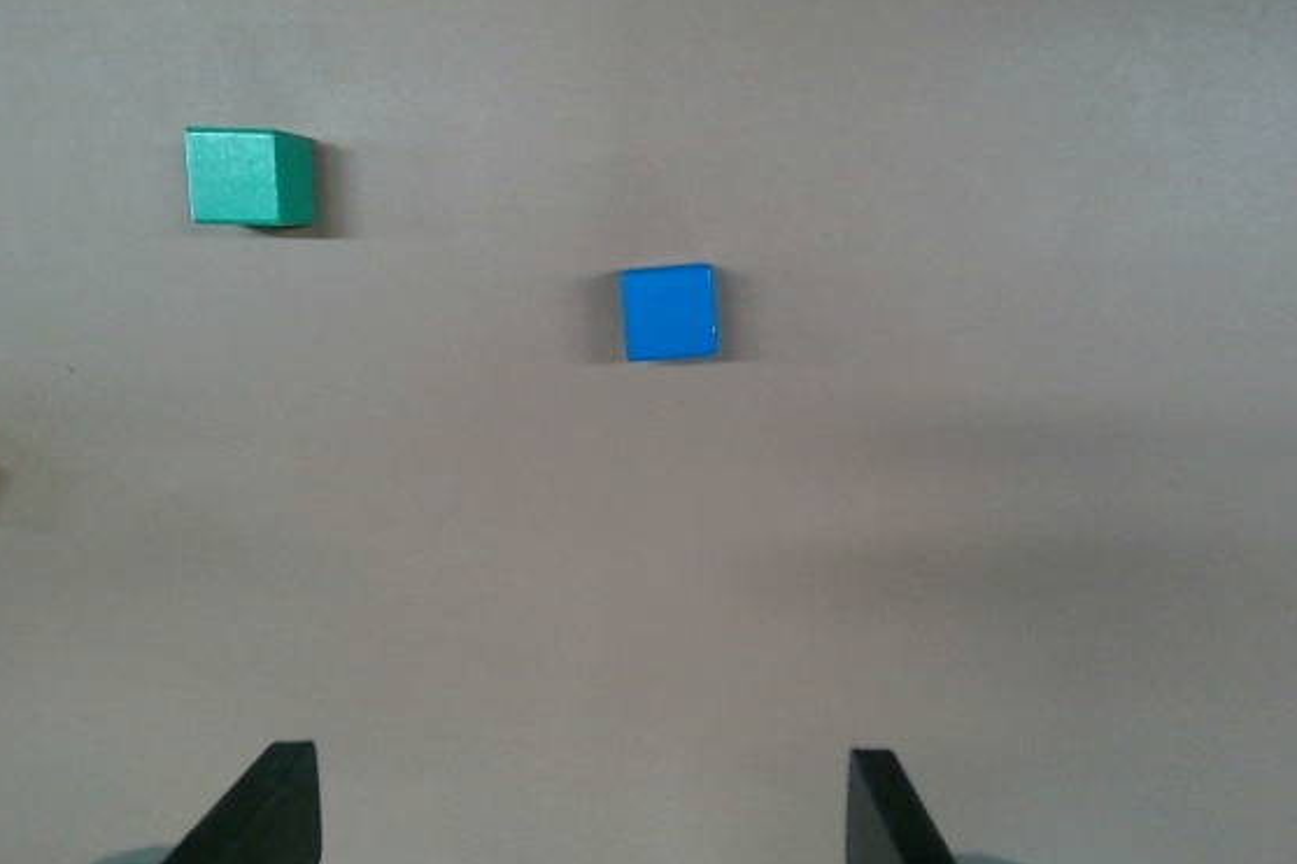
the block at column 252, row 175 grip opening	64 mm
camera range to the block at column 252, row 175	475 mm
